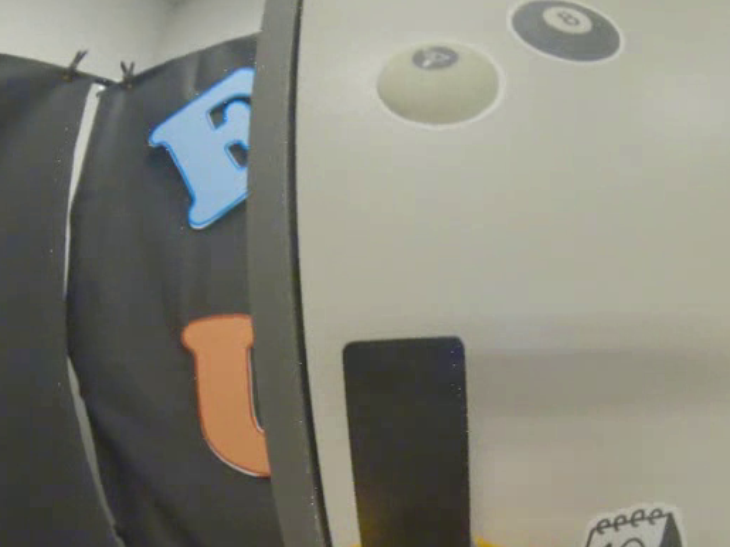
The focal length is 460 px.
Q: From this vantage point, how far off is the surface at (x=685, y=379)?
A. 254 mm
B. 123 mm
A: B
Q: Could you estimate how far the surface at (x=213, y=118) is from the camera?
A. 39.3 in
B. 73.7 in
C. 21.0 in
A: A
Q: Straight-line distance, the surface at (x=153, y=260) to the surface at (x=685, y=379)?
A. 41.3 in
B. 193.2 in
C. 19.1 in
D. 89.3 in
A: A
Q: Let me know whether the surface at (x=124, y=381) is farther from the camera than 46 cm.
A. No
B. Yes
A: B
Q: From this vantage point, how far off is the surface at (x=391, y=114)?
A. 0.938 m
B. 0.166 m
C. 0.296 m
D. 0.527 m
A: B
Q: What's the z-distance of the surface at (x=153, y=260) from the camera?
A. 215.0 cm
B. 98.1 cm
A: B
